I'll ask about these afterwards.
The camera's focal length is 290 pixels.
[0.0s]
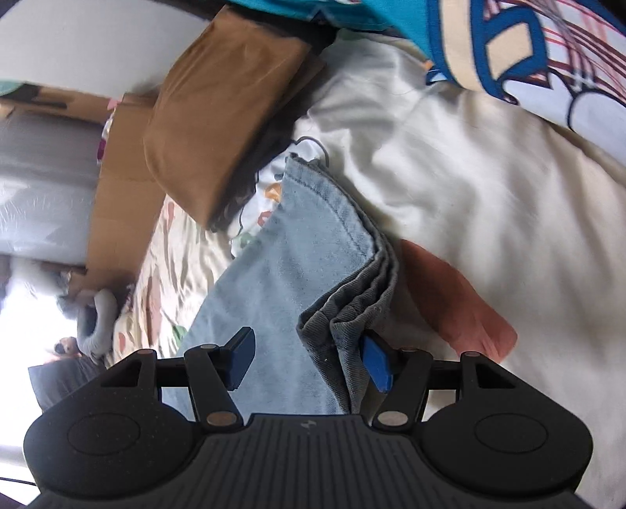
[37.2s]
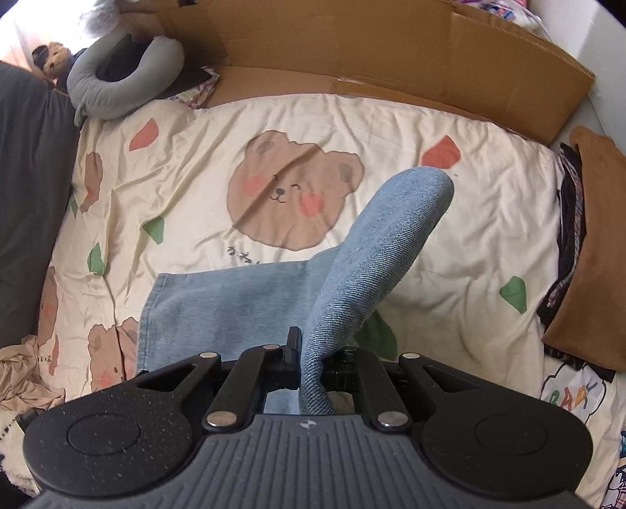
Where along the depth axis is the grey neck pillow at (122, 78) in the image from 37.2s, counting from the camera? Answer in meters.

0.447

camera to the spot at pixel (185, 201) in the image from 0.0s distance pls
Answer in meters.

0.384

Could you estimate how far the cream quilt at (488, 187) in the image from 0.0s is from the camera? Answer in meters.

0.145

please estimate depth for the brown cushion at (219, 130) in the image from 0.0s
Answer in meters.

0.310

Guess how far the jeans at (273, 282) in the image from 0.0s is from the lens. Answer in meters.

0.301

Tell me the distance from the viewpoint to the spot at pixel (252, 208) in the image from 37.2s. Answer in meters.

0.439

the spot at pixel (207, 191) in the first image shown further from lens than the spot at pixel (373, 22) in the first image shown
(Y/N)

Y.

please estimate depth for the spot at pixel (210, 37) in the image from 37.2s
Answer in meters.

0.494

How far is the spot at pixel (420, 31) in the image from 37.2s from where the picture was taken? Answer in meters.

0.321

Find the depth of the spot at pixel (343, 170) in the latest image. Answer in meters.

0.429

